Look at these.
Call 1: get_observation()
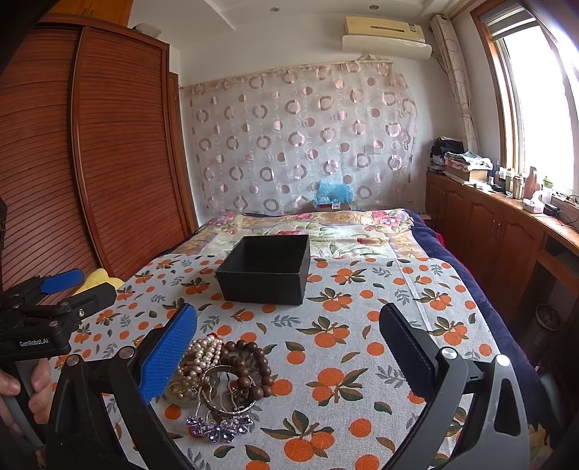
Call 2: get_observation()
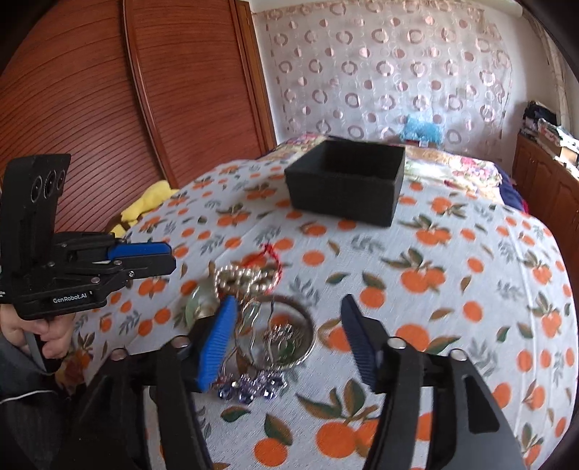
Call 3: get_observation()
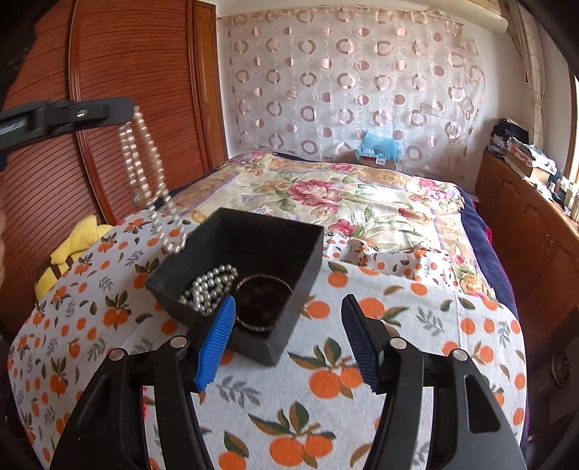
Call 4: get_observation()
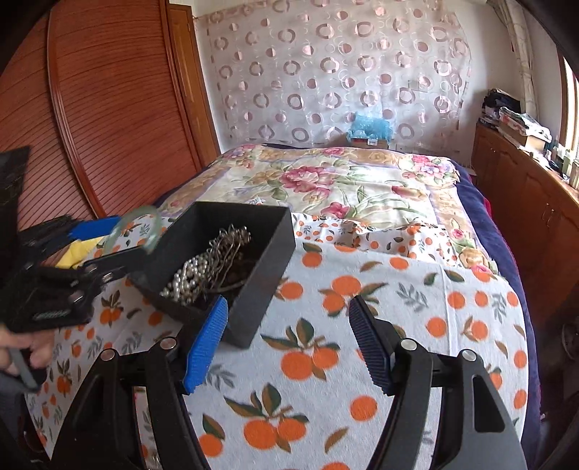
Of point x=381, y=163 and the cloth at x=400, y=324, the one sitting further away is point x=381, y=163.
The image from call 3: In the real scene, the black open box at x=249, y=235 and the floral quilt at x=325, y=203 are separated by 0.7 meters, point to point.
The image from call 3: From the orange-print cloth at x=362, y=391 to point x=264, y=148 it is 2.2 meters.
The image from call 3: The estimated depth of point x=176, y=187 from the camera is 1.1 meters.
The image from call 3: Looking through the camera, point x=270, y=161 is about 1.3 meters away.
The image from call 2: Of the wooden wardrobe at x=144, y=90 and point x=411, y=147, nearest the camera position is the wooden wardrobe at x=144, y=90.
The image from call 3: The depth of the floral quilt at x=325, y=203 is 0.9 meters.
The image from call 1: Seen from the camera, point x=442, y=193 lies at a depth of 1.6 meters.
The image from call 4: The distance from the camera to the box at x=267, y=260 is 0.2 meters.
